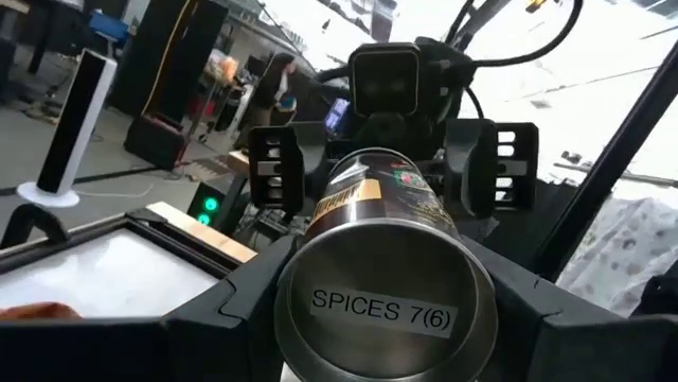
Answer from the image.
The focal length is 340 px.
What's the distance to the surface at column 645, row 64 from the camera position? Use a full sentence. Answer: The surface at column 645, row 64 appears at a camera distance of 292 cm.
Which one's nearer, the surface at column 43, row 190 or the surface at column 541, row 252? Use a full sentence. Answer: From the camera's viewpoint, the closer of the surface at column 43, row 190 and the surface at column 541, row 252 is the surface at column 541, row 252.
What depth does the camera see the surface at column 610, row 295 at? Use a full sentence. Answer: The estimated depth of the surface at column 610, row 295 from the camera is 211 cm.
Give me the depth of the surface at column 264, row 242. Use a full sentence. Answer: Looking through the camera, the surface at column 264, row 242 is about 276 cm away.
